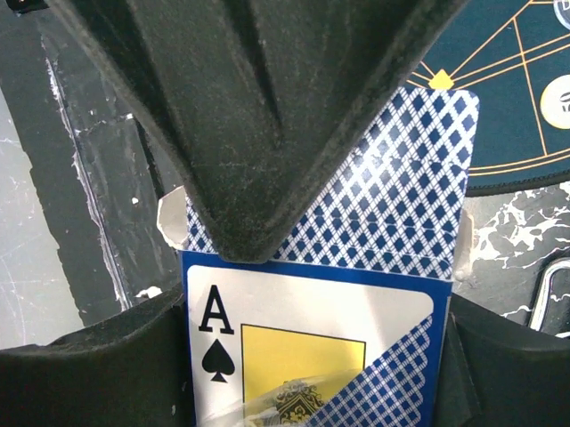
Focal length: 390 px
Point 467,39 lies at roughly 290 millimeters from the camera.
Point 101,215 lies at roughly 381 millimeters from the camera.
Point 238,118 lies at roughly 71 millimeters from the camera.
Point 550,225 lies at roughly 299 millimeters from the camera.
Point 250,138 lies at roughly 73 millimeters from the camera.
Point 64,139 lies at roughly 377 millimeters from the camera.
